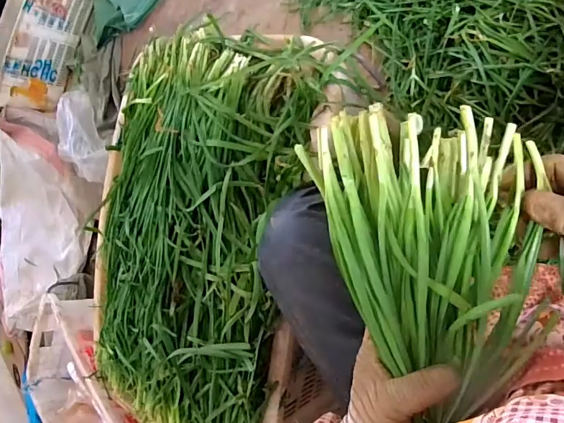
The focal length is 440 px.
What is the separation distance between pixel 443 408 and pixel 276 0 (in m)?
1.069

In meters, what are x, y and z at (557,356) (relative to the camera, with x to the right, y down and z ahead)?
(0.183, 0.100, 0.246)

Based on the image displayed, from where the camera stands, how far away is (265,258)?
0.445 m

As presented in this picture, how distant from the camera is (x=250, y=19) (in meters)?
1.130

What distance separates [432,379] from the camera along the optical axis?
0.277 metres

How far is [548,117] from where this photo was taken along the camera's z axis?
634mm

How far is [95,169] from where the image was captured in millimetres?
1267

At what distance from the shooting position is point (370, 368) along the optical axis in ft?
1.070

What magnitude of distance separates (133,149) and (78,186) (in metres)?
0.781

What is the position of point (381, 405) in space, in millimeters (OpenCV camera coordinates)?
(65, 139, 289)

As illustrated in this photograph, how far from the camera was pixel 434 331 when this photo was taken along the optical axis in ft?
0.924

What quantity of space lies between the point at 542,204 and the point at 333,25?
0.829m

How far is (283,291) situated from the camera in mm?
427

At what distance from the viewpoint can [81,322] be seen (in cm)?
101.0

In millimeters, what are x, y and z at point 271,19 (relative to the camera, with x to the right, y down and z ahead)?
(-58, -493, 1082)
